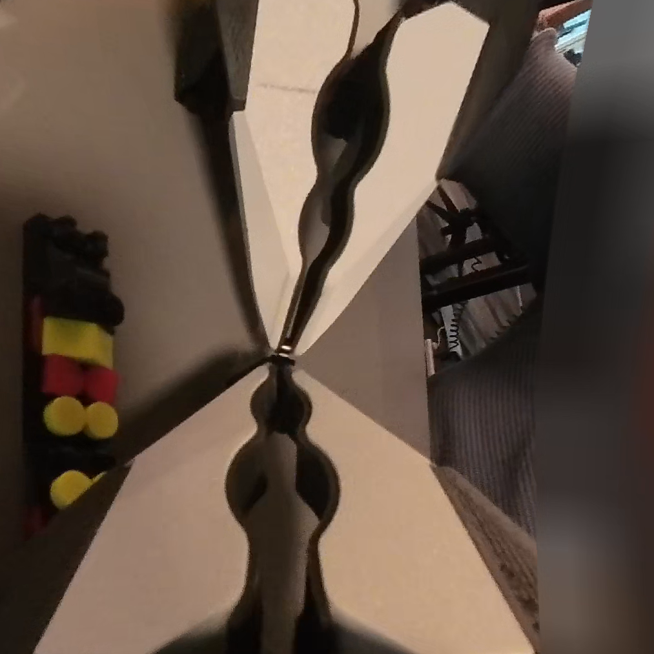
Q: Check whether the distance from the camera to pixel (72, 552) is below 10 cm.
[A] Yes [B] No
A: [A] Yes
Q: the camera and pixel (230, 184) more than 50 cm apart?
[A] No [B] Yes
A: [A] No
Q: Depth of pixel (283, 62) from the viewer?
[A] 14.7 cm [B] 6.8 cm
A: [A] 14.7 cm
Q: need distance pixel (444, 344) to pixel (283, 62)
[A] 54.7 cm [B] 567.6 cm [C] 260.3 cm [D] 119.3 cm
A: [C] 260.3 cm
Q: Judge whether pixel (18, 461) lies more than 4.6 cm away from the camera.
[A] Yes [B] No
A: [A] Yes
Q: I want to know how far pixel (170, 209) is from the camera.
[A] 3.4 cm [B] 7.5 cm [C] 16.3 cm [D] 35.4 cm
A: [C] 16.3 cm
Q: When you look at this photo, can you tell me which of the two, pixel (418, 386) or pixel (444, 344), is positioned farther away from the camera that took it?
[A] pixel (444, 344) [B] pixel (418, 386)
A: [A] pixel (444, 344)
